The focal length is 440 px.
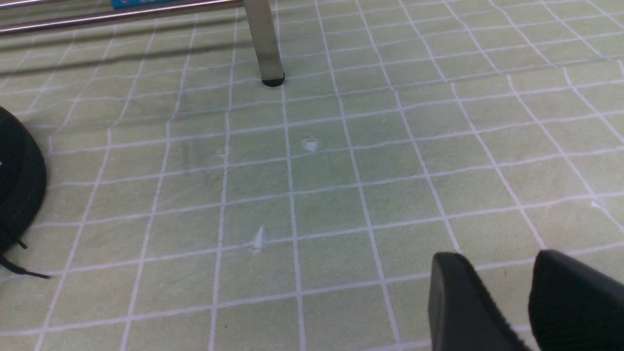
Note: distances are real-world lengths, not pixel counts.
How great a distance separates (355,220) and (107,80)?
0.370 m

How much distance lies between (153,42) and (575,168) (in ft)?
1.670

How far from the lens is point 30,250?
1.102 feet

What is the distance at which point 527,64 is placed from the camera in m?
0.446

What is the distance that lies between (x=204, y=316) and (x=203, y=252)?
2.02 inches

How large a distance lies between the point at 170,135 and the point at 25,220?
13.8cm

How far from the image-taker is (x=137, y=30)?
0.615 m

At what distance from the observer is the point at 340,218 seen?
12.81 inches

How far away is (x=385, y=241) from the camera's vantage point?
1.005 feet

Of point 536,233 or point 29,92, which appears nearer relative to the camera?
point 536,233

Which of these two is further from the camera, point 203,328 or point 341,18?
point 341,18

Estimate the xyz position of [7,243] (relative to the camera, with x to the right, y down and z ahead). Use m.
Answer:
(-0.234, 0.045, 0.330)

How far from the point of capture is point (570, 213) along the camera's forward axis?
30.7 centimetres

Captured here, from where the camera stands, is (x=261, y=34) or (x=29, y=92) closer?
(x=261, y=34)

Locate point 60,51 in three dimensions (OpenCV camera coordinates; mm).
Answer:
(-351, -178, 597)

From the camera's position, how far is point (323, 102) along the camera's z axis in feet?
1.433

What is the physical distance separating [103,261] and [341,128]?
221 mm

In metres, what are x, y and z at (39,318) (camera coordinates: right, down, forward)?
(-0.185, 0.089, 0.292)

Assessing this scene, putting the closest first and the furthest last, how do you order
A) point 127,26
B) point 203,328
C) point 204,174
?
1. point 203,328
2. point 204,174
3. point 127,26

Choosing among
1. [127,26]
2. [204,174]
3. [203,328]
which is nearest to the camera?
[203,328]

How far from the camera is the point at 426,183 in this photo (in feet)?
1.123

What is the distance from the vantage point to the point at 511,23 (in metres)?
0.509

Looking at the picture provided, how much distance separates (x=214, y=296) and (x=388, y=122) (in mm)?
216
